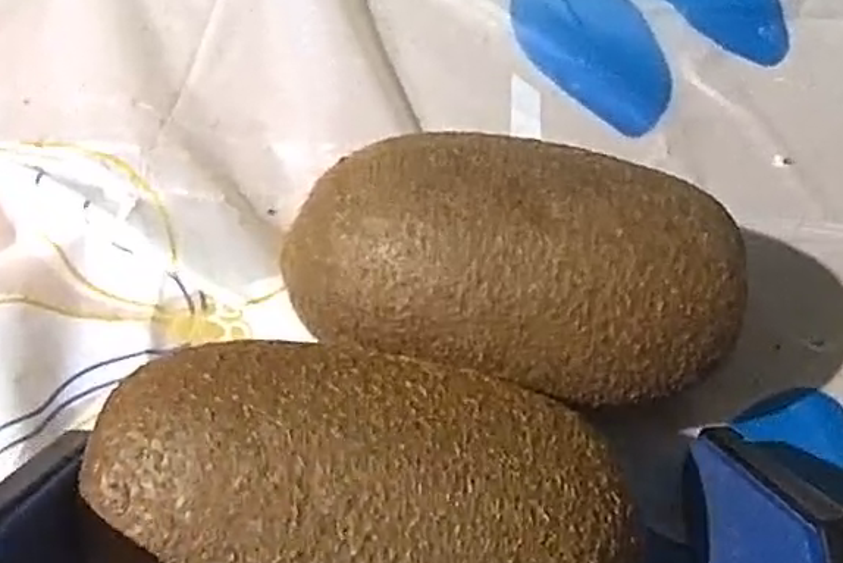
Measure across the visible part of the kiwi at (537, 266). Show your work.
Real span ~ 6.4 cm
Edge pixels: (302, 207), (742, 318)
Span in the image = sqrt((742 - 302)**2 + (318 - 207)**2) = 454 px
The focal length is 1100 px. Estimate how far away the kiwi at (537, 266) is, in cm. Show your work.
Depth = focal length * real span / span in the image = 1100 * 6.4 / 454 = 15.5 cm
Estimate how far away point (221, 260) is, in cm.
18.3
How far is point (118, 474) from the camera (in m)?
0.13
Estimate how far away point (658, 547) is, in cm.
15.3
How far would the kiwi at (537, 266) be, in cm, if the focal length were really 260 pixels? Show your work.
Depth = focal length * real span / span in the image = 260 * 6.4 / 454 = 3.7 cm
